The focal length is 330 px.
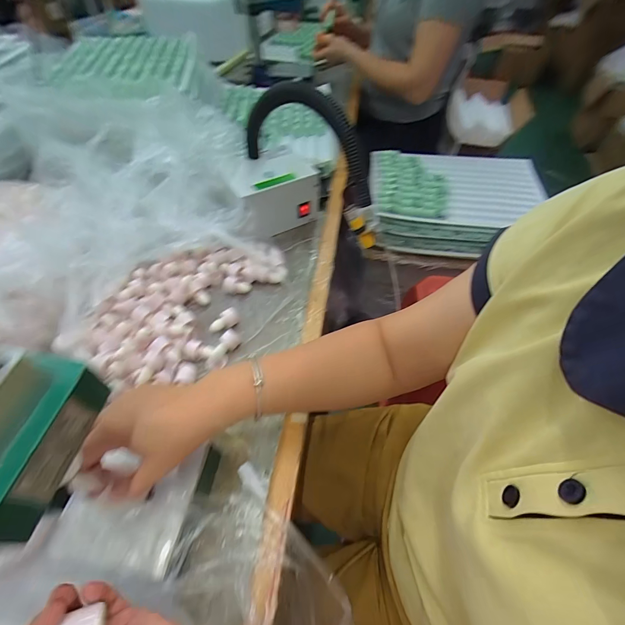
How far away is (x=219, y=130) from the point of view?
56.1 cm

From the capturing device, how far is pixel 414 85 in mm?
903

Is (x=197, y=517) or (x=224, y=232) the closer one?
(x=197, y=517)

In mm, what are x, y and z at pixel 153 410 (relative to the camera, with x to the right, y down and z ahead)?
(-130, 80, 269)

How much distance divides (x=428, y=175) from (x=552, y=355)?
2.770ft

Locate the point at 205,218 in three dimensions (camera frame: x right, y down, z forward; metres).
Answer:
(-0.183, -0.160, 0.560)

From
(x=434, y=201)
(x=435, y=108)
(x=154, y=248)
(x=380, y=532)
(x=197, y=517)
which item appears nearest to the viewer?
(x=197, y=517)

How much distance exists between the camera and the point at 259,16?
102.2cm

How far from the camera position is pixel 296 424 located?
15.69 inches

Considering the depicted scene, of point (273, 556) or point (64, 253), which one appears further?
point (64, 253)

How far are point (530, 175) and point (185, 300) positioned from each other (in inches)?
38.56

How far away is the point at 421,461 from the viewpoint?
1.039 ft

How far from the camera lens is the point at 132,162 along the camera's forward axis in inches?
22.58

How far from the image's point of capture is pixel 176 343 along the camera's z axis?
0.47 metres

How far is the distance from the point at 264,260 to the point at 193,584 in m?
0.43

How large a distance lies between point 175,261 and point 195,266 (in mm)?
33

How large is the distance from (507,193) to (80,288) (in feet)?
3.28

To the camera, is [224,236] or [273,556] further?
[224,236]

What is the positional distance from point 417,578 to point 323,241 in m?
0.50

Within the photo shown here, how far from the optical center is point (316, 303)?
1.695ft

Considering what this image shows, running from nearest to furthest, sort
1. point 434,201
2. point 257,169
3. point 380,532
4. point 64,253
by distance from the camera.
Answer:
point 380,532
point 64,253
point 257,169
point 434,201

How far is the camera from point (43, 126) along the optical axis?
573mm

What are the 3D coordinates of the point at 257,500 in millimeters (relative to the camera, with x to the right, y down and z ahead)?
(-62, 211, 369)
